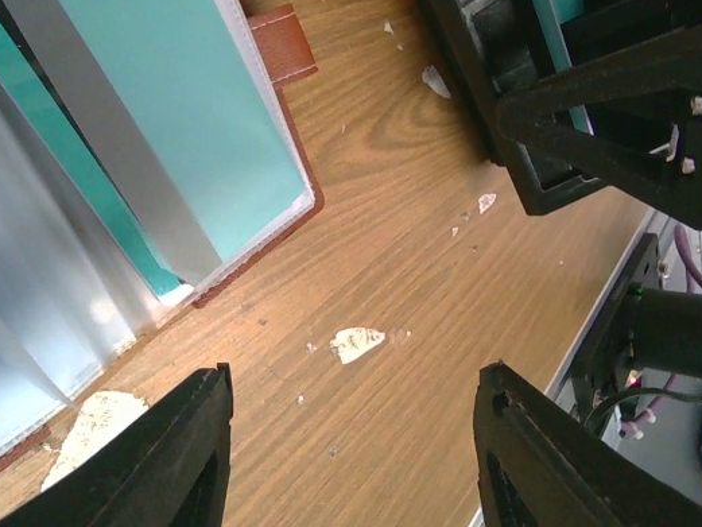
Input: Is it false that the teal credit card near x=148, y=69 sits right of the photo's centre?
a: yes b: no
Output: a
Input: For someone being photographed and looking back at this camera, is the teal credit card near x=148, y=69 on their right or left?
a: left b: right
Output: b
